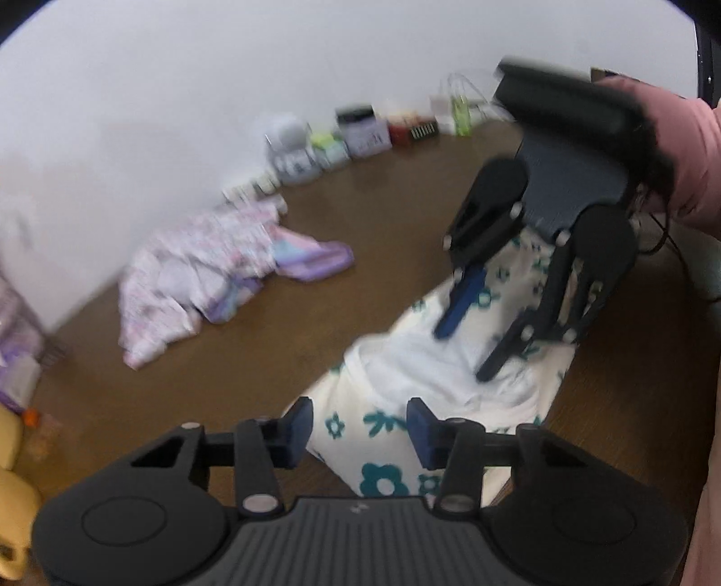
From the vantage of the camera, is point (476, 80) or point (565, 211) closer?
point (565, 211)

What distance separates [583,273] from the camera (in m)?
0.158

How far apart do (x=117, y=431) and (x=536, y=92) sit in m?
0.440

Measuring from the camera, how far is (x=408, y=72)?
2.081ft

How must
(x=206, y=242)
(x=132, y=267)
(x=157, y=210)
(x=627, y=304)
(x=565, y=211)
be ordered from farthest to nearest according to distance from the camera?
(x=157, y=210), (x=132, y=267), (x=206, y=242), (x=627, y=304), (x=565, y=211)

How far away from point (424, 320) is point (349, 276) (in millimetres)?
118

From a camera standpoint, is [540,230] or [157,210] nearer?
[540,230]

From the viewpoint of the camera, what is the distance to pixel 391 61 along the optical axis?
59.6 cm

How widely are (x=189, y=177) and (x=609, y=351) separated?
2.255ft

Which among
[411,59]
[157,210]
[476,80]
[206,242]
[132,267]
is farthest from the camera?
[476,80]

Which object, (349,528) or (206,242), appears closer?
(349,528)

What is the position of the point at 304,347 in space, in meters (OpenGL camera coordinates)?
(-0.049, -0.020, -0.295)

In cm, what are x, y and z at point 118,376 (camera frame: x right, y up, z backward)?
(-29.1, -6.1, -32.3)

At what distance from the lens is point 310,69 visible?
529 mm

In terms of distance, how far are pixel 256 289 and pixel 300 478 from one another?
22.5 cm

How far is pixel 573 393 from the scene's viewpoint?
207 millimetres

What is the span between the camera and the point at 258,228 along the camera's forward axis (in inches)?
14.94

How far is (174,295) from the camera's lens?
34.2cm

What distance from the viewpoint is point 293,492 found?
20.4 centimetres

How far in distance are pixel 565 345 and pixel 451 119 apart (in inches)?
25.24

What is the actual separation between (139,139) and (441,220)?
0.540 m

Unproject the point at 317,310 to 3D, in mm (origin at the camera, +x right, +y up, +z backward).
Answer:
(-41, 15, -325)

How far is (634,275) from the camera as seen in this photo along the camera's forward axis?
0.268 metres
